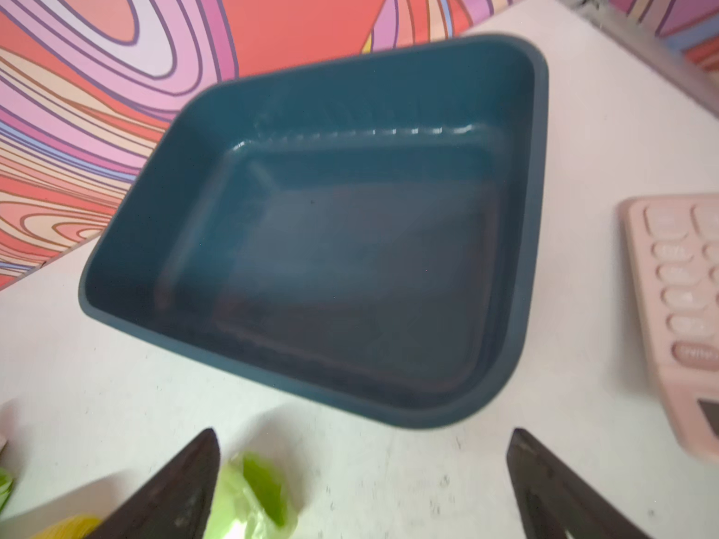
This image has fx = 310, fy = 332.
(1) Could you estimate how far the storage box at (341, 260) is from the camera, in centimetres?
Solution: About 27 cm
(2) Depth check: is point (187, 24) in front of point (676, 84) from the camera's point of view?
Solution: Nope
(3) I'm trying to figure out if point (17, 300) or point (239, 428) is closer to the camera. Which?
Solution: Point (239, 428)
